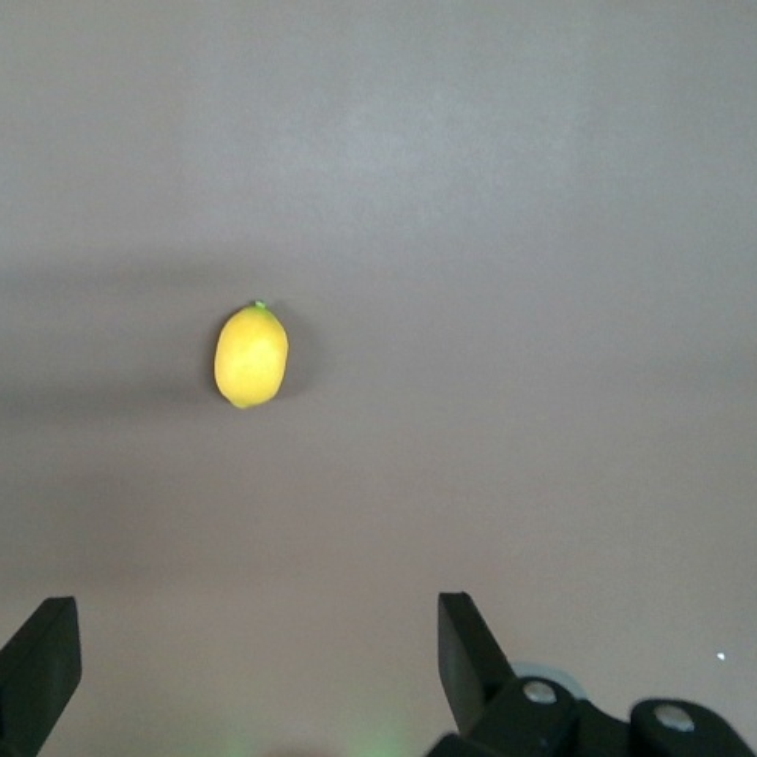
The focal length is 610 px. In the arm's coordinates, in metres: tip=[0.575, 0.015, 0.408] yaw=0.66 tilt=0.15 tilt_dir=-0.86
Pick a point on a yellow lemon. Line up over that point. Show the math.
Yellow lemon: at (253, 347)
Going straight down, the gripper lands at: (279, 340)
Gap right in the image ≈ -0.021 m
Gap up in the image ≈ -0.004 m
Image right, in the arm's axes = (cos(yaw), sin(yaw)) = (cos(0.66), sin(0.66)) = (0.790, 0.613)
Image up, in the arm's axes = (-sin(yaw), cos(yaw)) = (-0.613, 0.790)
Move = gap right × image right + gap up × image up = -0.021 × (0.790, 0.613) + (-0.004) × (-0.613, 0.790) = (-0.014, -0.016) m
New position = tip + move = (0.575, 0.015) + (-0.014, -0.016) = (0.561, -0.001) m
Length of the move = √((-0.014)² + (-0.016)²) = 0.021 m
Already lined up (within 0.02 m)? 0.021 ≥ 0.02, so no
